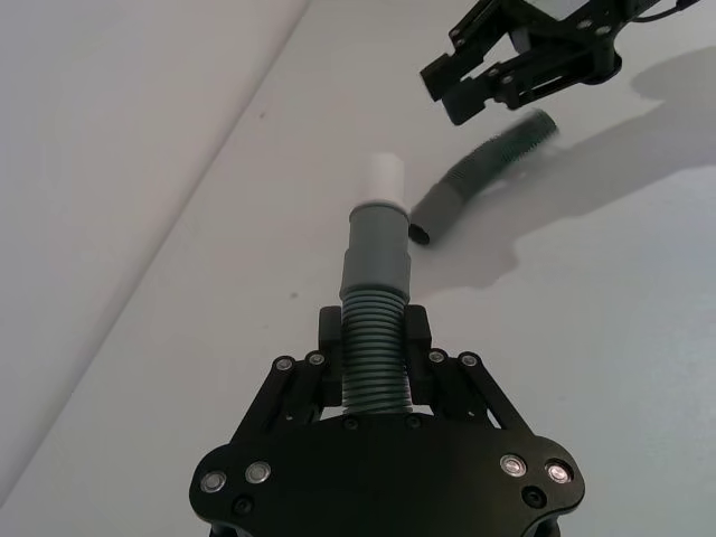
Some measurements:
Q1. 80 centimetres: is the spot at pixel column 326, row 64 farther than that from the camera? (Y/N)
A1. N.

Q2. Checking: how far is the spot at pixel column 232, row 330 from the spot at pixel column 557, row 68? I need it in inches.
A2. 10.0 inches.

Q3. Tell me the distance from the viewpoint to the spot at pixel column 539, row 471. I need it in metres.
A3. 0.095 metres.

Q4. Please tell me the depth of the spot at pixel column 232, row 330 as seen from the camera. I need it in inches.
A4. 12.3 inches.

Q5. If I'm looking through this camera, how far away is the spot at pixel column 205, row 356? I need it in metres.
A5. 0.300 metres.

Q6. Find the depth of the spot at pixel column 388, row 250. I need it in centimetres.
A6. 16.5 centimetres.

